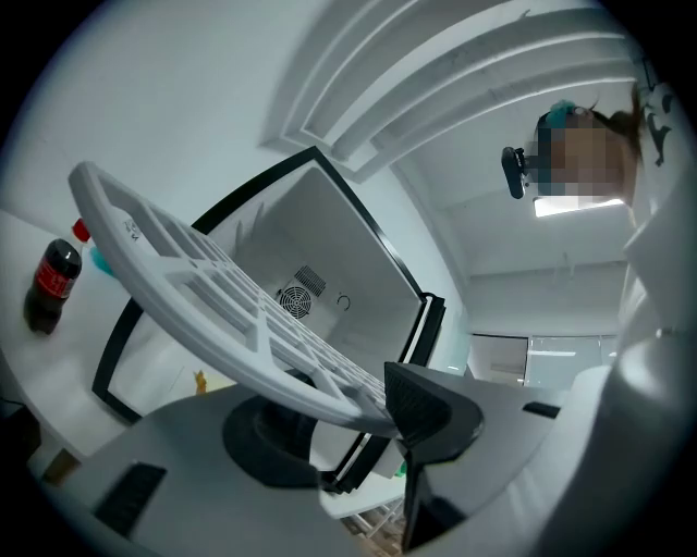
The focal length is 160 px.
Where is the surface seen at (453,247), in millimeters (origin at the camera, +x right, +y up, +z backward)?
(1517, 495, -2149)

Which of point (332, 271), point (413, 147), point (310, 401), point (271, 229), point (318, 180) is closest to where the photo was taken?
point (310, 401)

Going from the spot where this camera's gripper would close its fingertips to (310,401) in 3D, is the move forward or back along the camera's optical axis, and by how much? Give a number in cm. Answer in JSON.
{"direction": "back", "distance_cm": 6.0}

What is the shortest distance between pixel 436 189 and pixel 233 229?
2.15m

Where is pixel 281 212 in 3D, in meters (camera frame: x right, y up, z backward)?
(-0.152, 0.153, -0.334)

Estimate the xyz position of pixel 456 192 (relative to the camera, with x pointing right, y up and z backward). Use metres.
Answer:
(1.226, 1.028, -1.554)

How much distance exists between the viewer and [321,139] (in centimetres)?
87.6

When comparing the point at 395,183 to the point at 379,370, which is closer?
the point at 379,370

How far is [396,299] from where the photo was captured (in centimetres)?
41.1

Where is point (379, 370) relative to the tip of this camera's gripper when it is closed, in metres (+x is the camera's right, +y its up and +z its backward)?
(0.054, -0.135, -0.209)

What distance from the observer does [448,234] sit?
2.04 metres

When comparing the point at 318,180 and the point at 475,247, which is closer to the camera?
the point at 318,180

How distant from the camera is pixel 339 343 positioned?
0.45 metres

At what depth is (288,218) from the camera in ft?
1.22

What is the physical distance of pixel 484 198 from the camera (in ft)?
4.75

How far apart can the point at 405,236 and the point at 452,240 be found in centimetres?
127.8

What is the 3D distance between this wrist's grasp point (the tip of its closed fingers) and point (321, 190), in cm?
26.2

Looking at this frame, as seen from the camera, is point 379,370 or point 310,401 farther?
point 379,370

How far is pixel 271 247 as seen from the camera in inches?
14.65

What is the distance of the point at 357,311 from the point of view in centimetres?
49.7

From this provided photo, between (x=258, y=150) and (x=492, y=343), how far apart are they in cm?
348.9

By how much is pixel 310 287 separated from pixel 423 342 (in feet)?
1.00

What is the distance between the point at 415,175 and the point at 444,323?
1723 mm

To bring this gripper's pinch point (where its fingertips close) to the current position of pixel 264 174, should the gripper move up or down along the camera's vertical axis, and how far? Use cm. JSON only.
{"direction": "up", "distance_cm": 19.2}

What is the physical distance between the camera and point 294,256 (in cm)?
40.7

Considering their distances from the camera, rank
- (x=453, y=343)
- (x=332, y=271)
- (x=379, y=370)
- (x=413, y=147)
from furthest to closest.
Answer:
(x=453, y=343) → (x=413, y=147) → (x=332, y=271) → (x=379, y=370)

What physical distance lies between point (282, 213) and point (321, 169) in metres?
0.17
